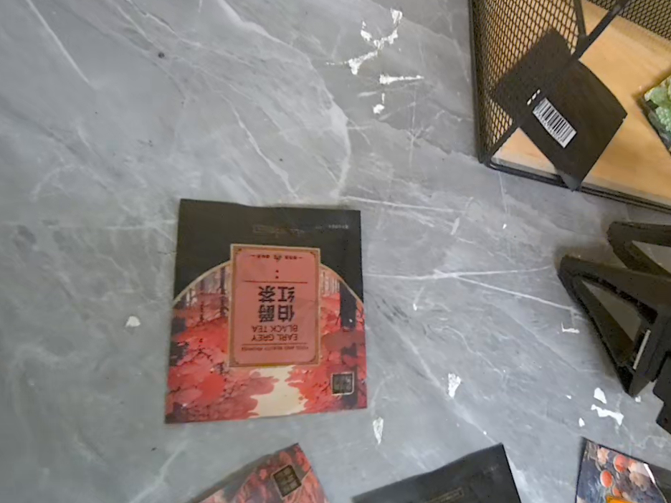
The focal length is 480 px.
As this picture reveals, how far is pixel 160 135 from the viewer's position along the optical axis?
242 millimetres

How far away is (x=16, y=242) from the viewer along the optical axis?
21.4 cm

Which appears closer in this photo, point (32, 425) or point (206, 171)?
point (32, 425)

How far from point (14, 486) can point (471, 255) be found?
20.7cm

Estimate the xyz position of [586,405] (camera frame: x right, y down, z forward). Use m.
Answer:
(0.141, 0.082, 0.243)

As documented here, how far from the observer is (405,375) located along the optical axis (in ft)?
0.745

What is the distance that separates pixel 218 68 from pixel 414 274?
0.134 metres

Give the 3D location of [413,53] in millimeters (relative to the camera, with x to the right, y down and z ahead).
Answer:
(51, -114, 300)

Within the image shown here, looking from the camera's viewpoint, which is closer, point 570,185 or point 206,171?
point 206,171

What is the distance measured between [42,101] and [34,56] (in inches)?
0.80

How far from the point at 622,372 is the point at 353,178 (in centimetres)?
18.8

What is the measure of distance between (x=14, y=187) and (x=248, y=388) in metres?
0.113

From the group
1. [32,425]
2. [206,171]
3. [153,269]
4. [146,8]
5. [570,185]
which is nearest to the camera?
[32,425]

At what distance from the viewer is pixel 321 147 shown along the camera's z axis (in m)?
0.260

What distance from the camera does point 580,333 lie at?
0.258m

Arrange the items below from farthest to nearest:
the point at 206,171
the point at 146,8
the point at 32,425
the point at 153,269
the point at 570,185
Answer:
the point at 570,185
the point at 146,8
the point at 206,171
the point at 153,269
the point at 32,425

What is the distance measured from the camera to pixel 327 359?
0.221 m

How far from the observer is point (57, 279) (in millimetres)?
212

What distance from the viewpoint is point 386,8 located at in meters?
0.307

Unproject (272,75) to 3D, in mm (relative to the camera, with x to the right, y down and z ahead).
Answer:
(-28, -84, 268)

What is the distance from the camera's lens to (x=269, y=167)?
0.249 metres

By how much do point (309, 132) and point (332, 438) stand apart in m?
0.143
